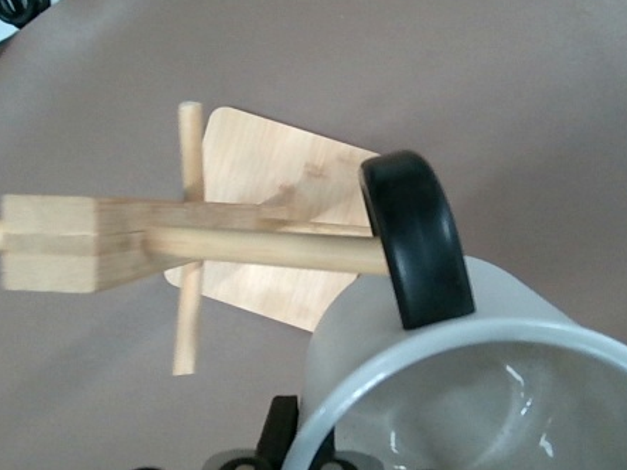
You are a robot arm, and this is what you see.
farther from camera: pixel x=193, y=128 than pixel x=614, y=450? Reply YES or NO.
=> YES
Could you estimate how far pixel x=622, y=302 is from the camera (centimeters)? Just the number.
=> 45.2
Distance from camera to pixel x=320, y=251: does it exceed 9 cm? Reply YES or NO.
=> YES
Depth to pixel x=602, y=322, please. (in centimeters) Just the number.
=> 45.5
